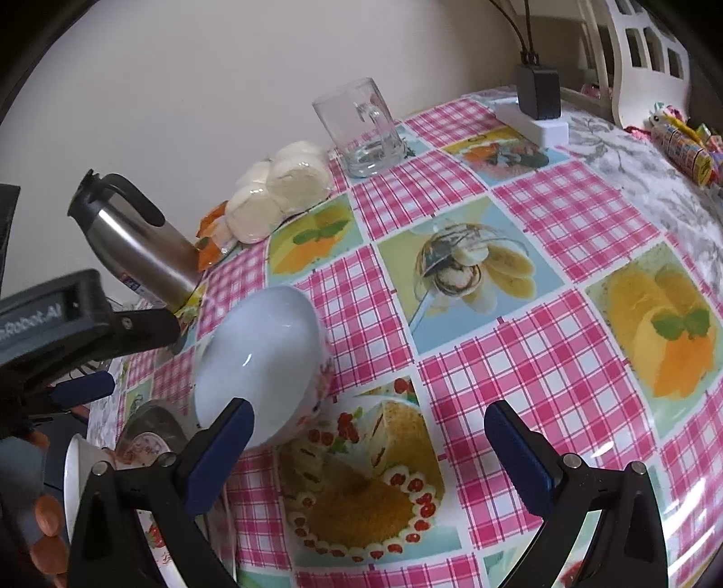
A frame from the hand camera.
sensor-to-point x=334, y=281 distance (centimeters)	24.3
sensor-to-point x=330, y=528 distance (centimeters)	13.8
sensor-to-point x=315, y=244 distance (centimeters)	27.8
sensor-to-point x=534, y=519 distance (centimeters)	9.7
sensor-to-point x=373, y=515 distance (centimeters)	13.4
sensor-to-point x=226, y=508 distance (centimeters)	14.0
camera range to point x=244, y=470 (centimeters)	18.5
